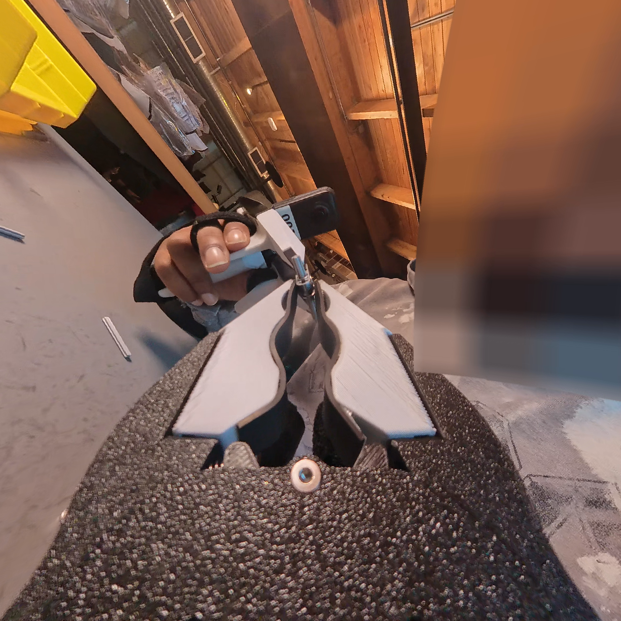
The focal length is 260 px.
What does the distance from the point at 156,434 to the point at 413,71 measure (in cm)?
347.7

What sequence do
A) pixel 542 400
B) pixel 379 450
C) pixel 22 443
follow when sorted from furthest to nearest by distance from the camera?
pixel 542 400
pixel 22 443
pixel 379 450

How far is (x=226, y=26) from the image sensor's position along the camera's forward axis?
4337 mm

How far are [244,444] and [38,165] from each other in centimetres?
43.5

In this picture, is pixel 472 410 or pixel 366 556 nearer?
pixel 366 556

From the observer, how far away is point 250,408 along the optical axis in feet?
0.23

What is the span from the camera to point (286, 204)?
27.4 centimetres

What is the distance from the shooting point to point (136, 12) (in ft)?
13.88

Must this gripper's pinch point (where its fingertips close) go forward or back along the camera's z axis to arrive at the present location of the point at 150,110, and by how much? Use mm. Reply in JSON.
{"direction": "forward", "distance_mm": 399}

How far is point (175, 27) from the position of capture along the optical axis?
447.4 centimetres

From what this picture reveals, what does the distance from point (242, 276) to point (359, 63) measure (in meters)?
4.45

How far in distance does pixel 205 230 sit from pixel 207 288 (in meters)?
0.06

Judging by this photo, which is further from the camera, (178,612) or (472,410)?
(472,410)

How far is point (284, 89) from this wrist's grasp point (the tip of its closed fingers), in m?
4.75

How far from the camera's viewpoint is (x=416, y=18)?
2463 millimetres

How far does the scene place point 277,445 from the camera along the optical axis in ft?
0.85

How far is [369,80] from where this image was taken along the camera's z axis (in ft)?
11.08

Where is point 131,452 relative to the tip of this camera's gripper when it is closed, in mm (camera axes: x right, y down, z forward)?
(-41, 47, -93)

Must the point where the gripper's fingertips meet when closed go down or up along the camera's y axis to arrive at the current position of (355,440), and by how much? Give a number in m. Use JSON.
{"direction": "down", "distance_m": 0.048}

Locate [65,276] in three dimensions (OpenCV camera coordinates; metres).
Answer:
(-0.197, -0.028, 0.209)

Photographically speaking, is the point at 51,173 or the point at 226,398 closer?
the point at 226,398

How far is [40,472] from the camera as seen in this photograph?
10.9 centimetres

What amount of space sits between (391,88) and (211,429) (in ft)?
14.13

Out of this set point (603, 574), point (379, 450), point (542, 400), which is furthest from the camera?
point (542, 400)

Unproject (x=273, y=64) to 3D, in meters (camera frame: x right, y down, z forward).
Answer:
(-0.498, -3.337, 3.534)

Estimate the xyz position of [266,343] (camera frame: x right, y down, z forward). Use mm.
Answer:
(-15, 12, 91)

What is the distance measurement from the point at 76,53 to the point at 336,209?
0.52 meters
